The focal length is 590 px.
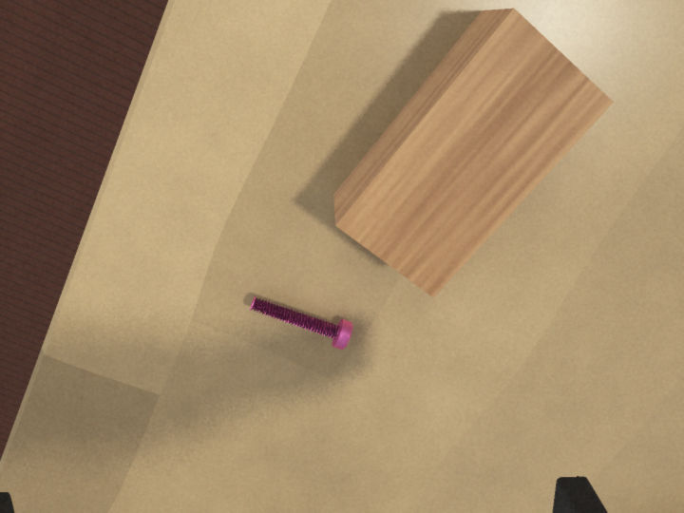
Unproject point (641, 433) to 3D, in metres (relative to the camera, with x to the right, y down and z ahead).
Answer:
(0.109, 0.065, 0.217)

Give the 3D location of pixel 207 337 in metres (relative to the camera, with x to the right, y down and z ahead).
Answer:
(-0.045, 0.027, 0.197)

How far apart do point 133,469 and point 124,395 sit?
3.2 cm

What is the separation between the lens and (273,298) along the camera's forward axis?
19.3 centimetres

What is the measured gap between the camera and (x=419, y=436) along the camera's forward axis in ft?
0.704

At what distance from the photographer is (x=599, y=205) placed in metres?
0.185

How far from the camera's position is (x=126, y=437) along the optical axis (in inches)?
8.31

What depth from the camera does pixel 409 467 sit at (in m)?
0.220

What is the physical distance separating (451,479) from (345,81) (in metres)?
0.149

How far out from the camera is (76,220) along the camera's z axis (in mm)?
1140

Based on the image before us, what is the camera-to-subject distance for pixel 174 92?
16.8 centimetres

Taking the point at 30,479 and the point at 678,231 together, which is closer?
the point at 678,231

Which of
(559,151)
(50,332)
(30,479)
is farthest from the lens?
(30,479)

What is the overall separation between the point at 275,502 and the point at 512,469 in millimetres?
89

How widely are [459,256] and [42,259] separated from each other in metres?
1.184

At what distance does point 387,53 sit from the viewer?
16.6 cm

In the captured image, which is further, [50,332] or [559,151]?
[50,332]
